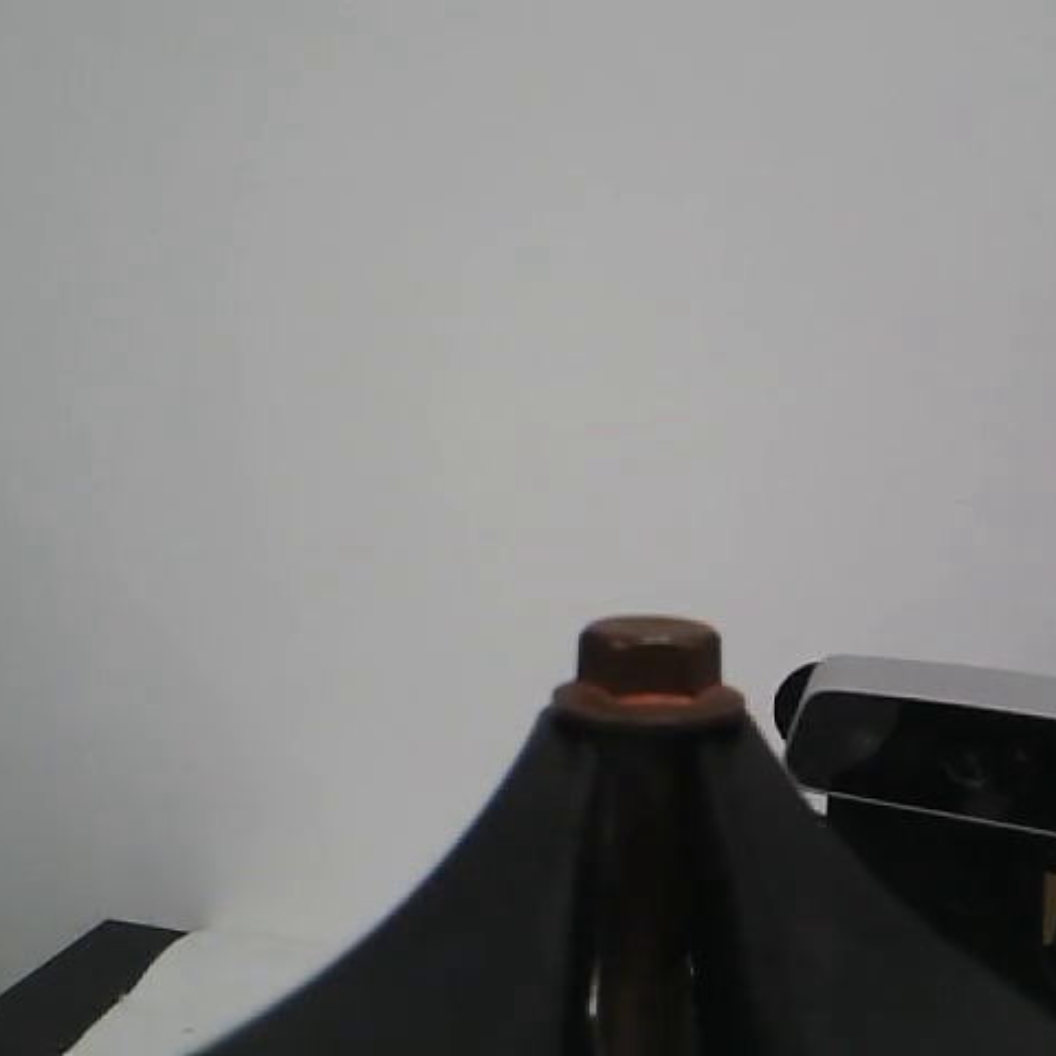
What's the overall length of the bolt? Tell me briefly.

Somewhere around 1.4 centimetres.

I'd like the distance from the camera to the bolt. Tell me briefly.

It's roughly 10.7 centimetres from the lens.

